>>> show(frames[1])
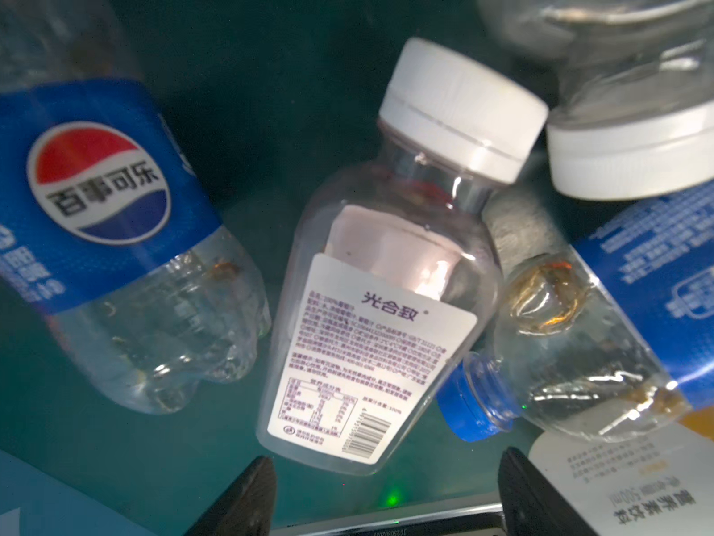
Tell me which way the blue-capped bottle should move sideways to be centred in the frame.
right
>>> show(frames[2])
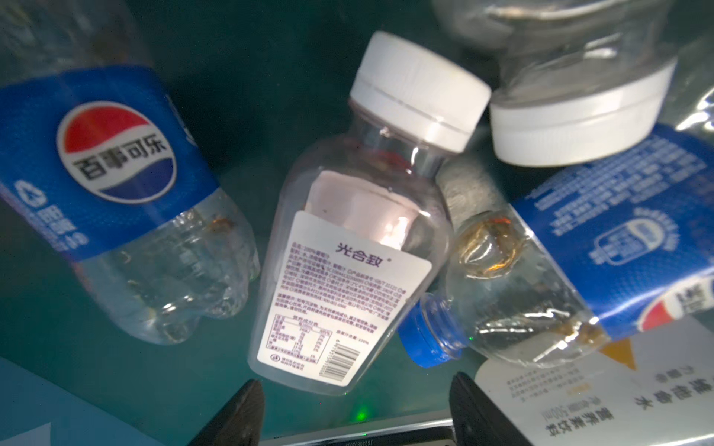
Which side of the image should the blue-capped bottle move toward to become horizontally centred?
right
